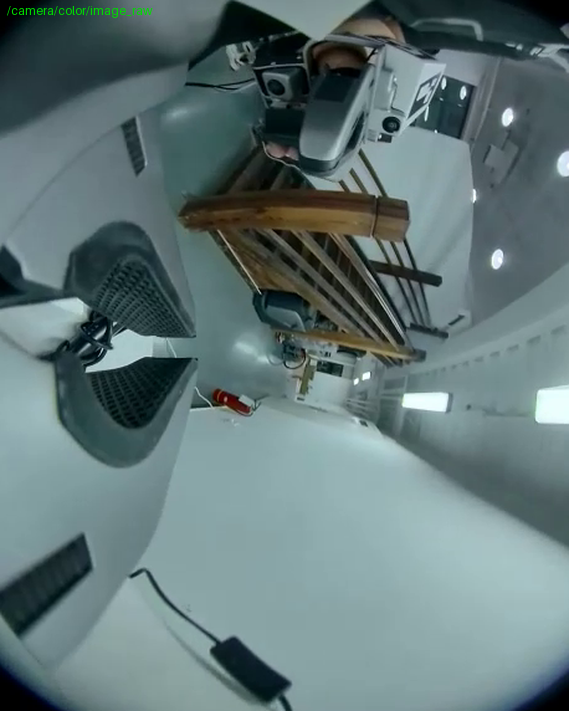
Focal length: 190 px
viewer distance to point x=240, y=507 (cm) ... 53.0
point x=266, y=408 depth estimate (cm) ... 265.5
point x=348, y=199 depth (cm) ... 69.0
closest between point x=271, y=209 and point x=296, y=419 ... point x=271, y=209
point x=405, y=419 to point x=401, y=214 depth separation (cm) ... 220.3
